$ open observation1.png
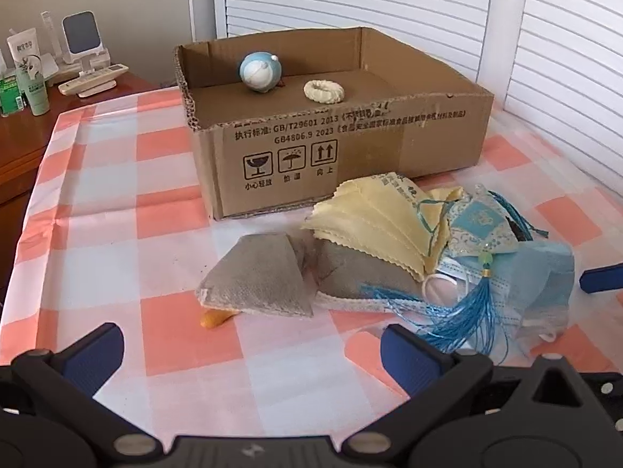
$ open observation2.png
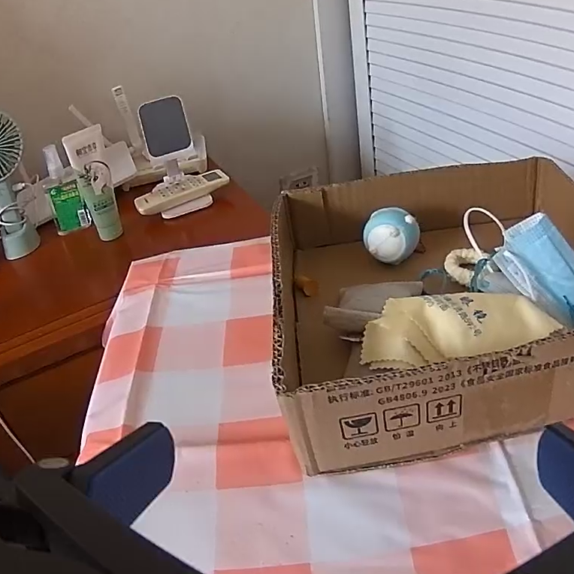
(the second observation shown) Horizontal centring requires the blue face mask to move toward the left.
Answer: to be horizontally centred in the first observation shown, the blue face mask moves left.
